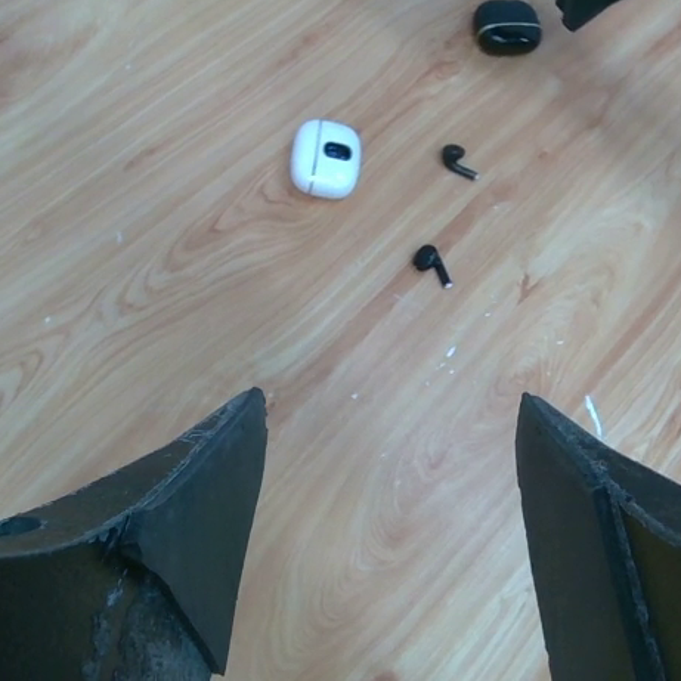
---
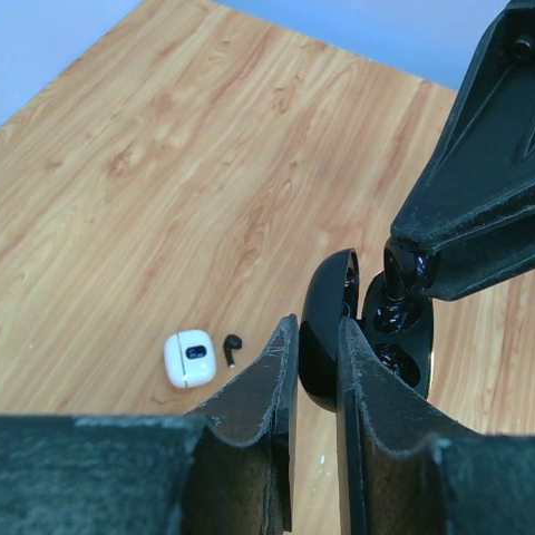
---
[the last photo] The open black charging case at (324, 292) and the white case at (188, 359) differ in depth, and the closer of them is the open black charging case.
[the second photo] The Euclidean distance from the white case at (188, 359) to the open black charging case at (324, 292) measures 324 mm.
